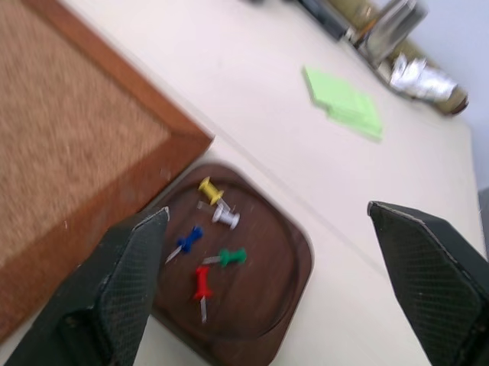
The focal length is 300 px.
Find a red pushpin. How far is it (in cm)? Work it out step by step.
Pixel: (202, 293)
Endpoints: (201, 319), (204, 266)
Size in the image = √((204 − 201)² + (319 − 266)²) = 53 px
True size ≈ 2.5 cm
Distance from the camera = focal length × true size / size in the image = 300 × 2.5 / 53 = 14.2 cm
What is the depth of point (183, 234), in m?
0.15
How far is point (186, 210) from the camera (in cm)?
16.0
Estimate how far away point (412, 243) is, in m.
0.08
